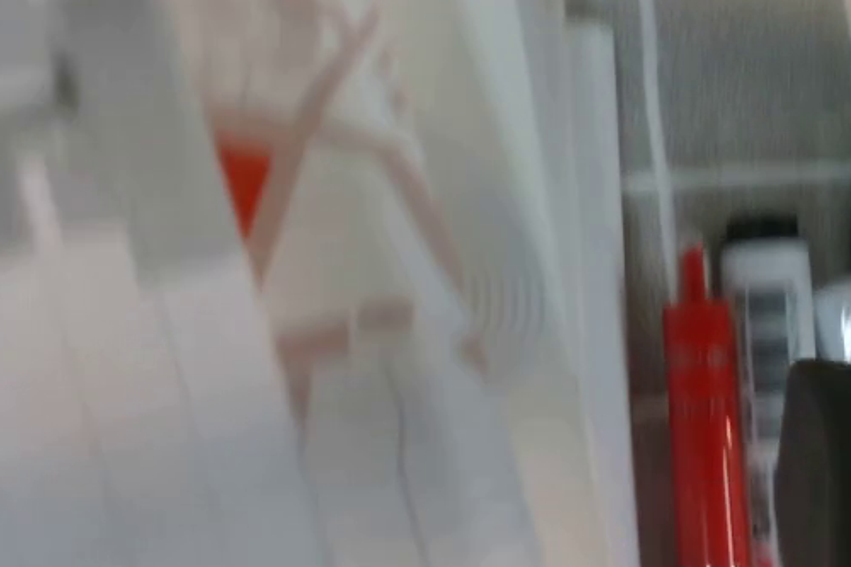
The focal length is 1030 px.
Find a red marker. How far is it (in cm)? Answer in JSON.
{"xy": [698, 334], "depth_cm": 17.7}
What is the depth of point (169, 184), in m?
0.106
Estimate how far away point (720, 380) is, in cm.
17.6
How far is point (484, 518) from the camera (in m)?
0.131
